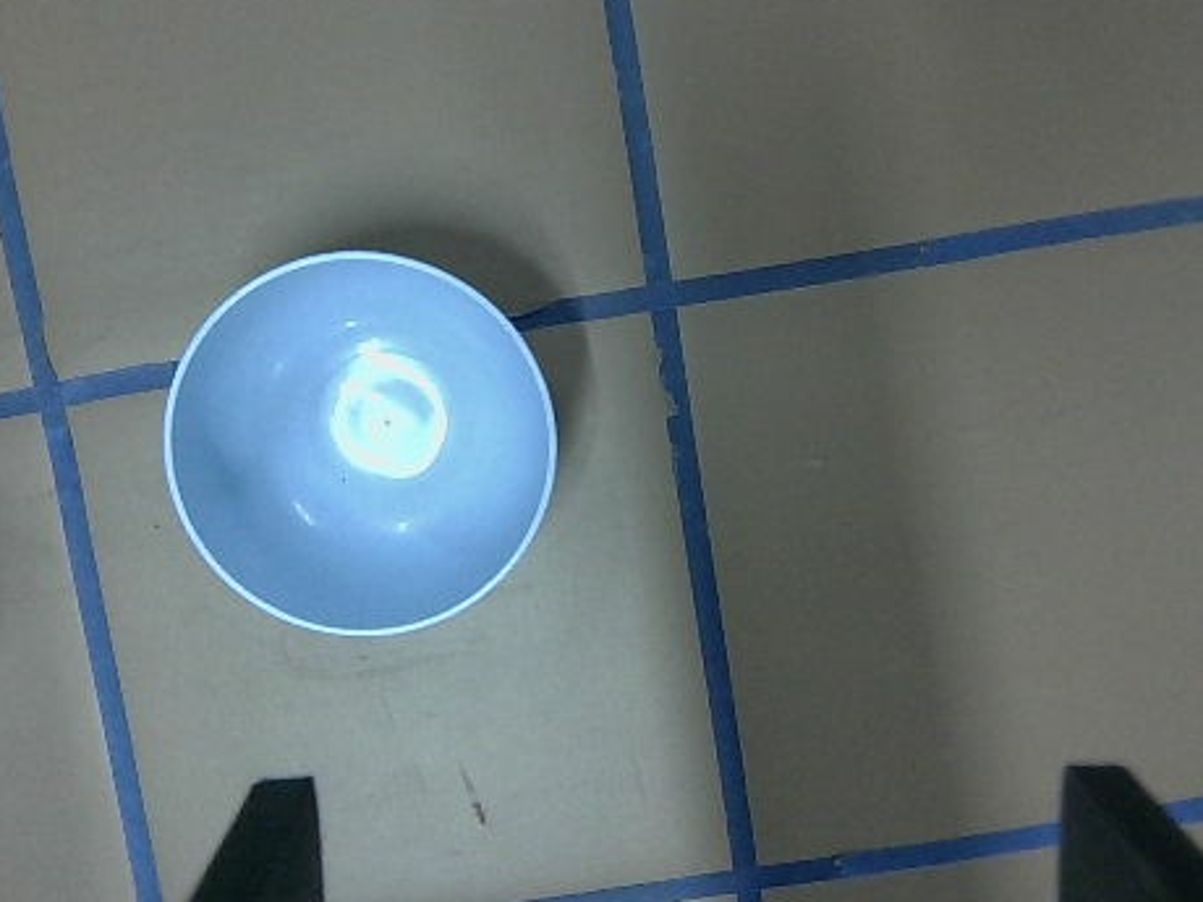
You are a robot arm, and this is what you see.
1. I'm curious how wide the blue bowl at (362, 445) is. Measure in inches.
My estimate is 5.4in.
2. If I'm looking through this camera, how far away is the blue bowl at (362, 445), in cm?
47.6cm.
